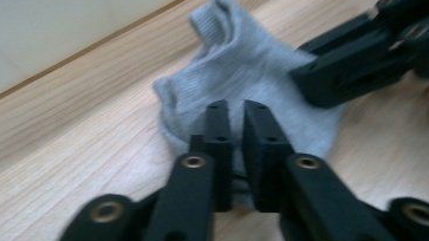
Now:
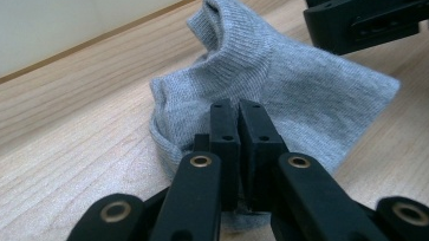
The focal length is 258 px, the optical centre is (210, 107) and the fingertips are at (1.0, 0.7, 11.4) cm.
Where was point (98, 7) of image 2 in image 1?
[112, 6]
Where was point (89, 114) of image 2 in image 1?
[111, 106]
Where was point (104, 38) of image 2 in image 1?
[118, 34]
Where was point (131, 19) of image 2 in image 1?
[143, 14]
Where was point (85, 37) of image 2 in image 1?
[101, 35]
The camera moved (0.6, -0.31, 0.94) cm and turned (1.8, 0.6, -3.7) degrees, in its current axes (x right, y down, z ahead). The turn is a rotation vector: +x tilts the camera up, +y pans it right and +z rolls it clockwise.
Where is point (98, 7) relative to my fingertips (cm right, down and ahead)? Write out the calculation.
Same point in image 1: (112, 6)
Lens distortion: small
Corrected for the turn = (112, 6) rotated by (-1.8, -0.6, 3.7) degrees = (117, 9)
Shift in x = 117 − 98 = 19 px
Pixels from centre = 117 − 210 = -93 px
Depth = (focal length × move right − pixels from centre × move ahead) ÷ shift = (258 × 0.6 − (-93) × 0.94) ÷ 19 = (154.8 − (-87.42)) ÷ 19 = 242.22 ÷ 19 = 12.7 cm
Right of the camera = (x − centre x) × depth ÷ focal length = (98 − 210) × 12.7 ÷ 258 = -5.5 cm
Down from the camera = (y − centre y) × depth ÷ focal length = (7 − 107) × 12.7 ÷ 258 = -4.9 cm
Offset = (right, down, depth) − fingertips = (-5.5, -4.9, 12.7) − (1.0, 0.7, 11.4) = (-6.5, -5.6, 1.3) cm
Would the fingertips close on that exact spot? no
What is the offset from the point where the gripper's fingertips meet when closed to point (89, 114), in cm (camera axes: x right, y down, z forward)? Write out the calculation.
Same point in image 1: (111, 106)
Lens distortion: small
Corrected for the turn = (111, 106) rotated by (-1.8, -0.6, 3.7) degrees = (108, 108)
Shift in x = 108 − 89 = 19 px
Pixels from centre = 108 − 210 = -102 px
Depth = (focal length × move right − pixels from centre × move ahead) ÷ shift = (258 × 0.6 − (-102) × 0.94) ÷ 19 = (154.8 − (-95.88)) ÷ 19 = 250.68 ÷ 19 = 13.2 cm
Right of the camera = (x − centre x) × depth ÷ focal length = (89 − 210) × 13.2 ÷ 258 = -6.2 cm
Down from the camera = (y − centre y) × depth ÷ focal length = (114 − 107) × 13.2 ÷ 258 = 0.4 cm
Offset = (right, down, depth) − fingertips = (-6.2, 0.4, 13.2) − (1.0, 0.7, 11.4) = (-7.2, -0.3, 1.8) cm
Would the fingertips close on that exact spot? no
